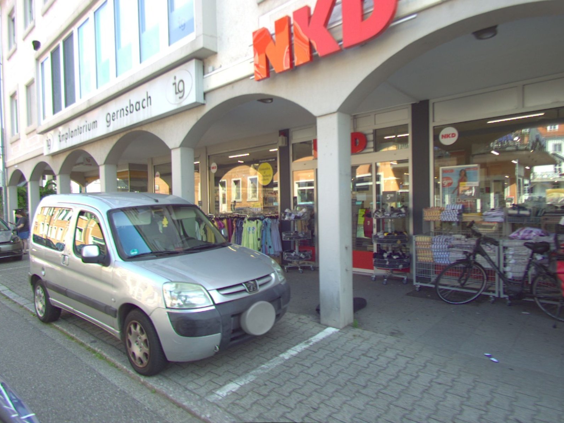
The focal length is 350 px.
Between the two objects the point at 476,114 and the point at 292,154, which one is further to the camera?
the point at 292,154

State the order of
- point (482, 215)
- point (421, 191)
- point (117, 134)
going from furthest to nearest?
point (117, 134), point (421, 191), point (482, 215)

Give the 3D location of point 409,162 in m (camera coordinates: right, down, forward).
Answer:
(2.43, -0.90, 6.72)

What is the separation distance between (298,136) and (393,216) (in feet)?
10.7

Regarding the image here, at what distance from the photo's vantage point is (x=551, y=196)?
5.22 m

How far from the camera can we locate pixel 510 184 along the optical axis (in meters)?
5.53

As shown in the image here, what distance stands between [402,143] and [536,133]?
3.83 meters

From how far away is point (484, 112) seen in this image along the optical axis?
5745 mm

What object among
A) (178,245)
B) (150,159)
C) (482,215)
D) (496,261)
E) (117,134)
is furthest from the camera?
(150,159)

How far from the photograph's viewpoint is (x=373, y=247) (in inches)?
403

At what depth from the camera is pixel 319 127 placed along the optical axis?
14.0ft

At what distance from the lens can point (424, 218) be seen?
20.9 feet

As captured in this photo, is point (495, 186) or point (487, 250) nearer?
point (487, 250)

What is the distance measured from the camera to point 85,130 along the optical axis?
844 cm

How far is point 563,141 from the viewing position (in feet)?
31.6

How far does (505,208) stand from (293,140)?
181 inches

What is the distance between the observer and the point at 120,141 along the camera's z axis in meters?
7.89

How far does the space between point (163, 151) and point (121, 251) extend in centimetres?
735

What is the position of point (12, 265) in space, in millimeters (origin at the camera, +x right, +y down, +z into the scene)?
(-8004, 1575, 10359)

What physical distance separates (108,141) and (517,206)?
829 centimetres

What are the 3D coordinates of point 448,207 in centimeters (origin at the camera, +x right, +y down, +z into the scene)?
(285, -7, 603)

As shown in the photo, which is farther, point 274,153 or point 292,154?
point 274,153

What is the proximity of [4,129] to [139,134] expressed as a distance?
11.6 meters
